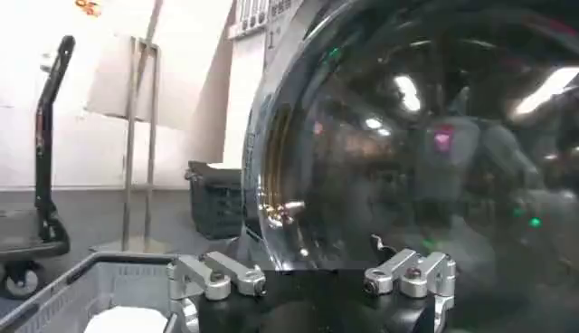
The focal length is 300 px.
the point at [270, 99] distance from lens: 434 millimetres
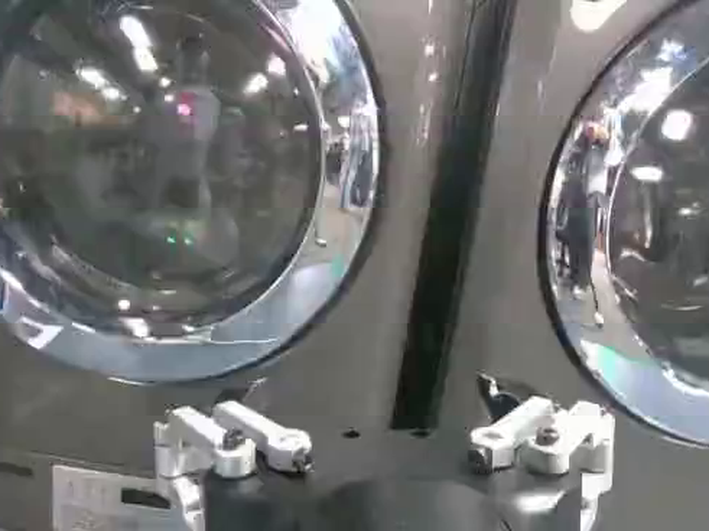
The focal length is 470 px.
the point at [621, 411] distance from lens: 642 millimetres
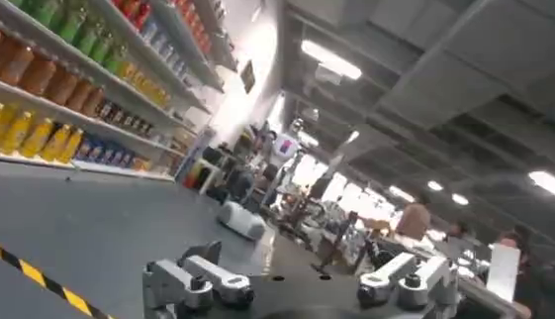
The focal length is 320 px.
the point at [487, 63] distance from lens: 4013 millimetres
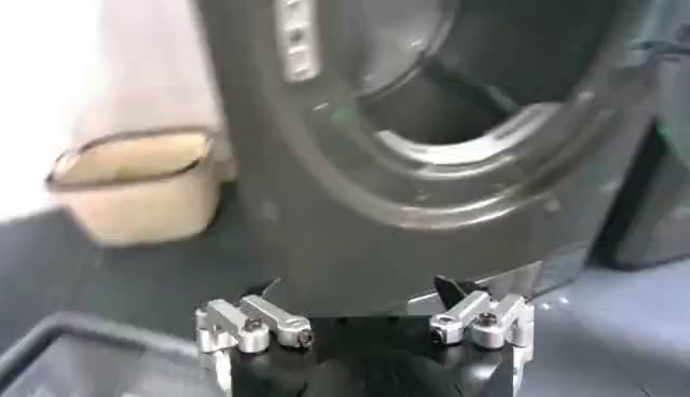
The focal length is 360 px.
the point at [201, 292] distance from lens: 861 millimetres
